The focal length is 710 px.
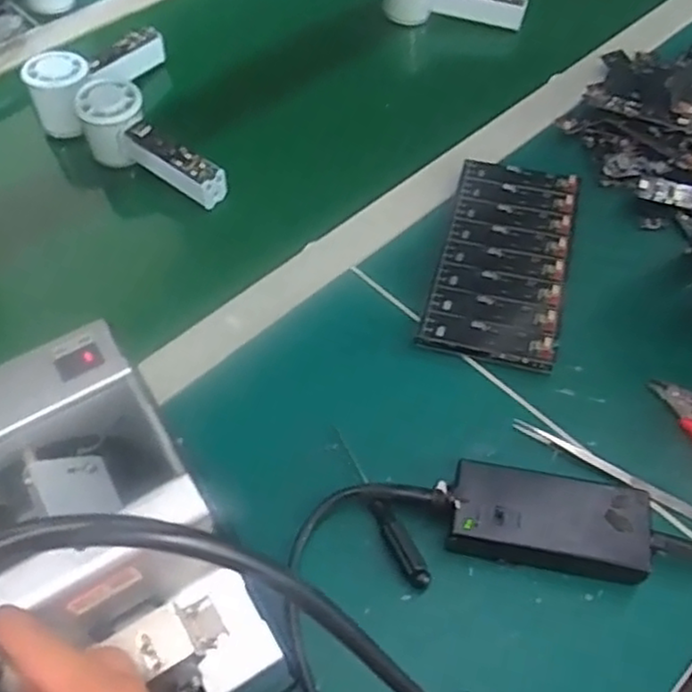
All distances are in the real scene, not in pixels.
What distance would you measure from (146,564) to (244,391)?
0.169 m

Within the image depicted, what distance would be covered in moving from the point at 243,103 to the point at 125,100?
13.8 cm

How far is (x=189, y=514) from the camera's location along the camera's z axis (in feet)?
1.006

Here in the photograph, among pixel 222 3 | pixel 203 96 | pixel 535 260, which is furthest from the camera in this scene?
pixel 222 3

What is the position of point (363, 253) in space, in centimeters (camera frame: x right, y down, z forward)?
(1.4, -7.6, 58.3)

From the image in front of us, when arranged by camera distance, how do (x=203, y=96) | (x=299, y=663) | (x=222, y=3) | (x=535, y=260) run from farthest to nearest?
(x=222, y=3)
(x=203, y=96)
(x=535, y=260)
(x=299, y=663)

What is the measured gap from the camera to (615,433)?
1.585 feet

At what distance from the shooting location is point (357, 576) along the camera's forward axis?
429 millimetres

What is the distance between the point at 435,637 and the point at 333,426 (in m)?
0.148

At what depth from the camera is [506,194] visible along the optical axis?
59.5 centimetres

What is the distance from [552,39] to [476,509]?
2.634 feet

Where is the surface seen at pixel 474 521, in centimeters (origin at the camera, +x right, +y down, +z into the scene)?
(7.6, 10.3, 41.7)

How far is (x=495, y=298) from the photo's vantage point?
0.533 m

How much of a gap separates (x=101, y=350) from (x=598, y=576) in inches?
12.23

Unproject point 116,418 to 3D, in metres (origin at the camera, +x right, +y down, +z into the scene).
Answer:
(-0.116, 0.037, 0.359)

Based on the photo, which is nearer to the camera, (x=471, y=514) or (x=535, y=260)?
(x=471, y=514)

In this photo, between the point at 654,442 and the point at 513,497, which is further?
the point at 654,442

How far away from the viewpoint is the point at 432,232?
58.5 centimetres

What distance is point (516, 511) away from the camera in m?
0.420

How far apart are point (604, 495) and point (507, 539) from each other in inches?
2.56

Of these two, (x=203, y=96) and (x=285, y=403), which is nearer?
(x=285, y=403)

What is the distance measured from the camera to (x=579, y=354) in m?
0.518

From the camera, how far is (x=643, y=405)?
19.44 inches
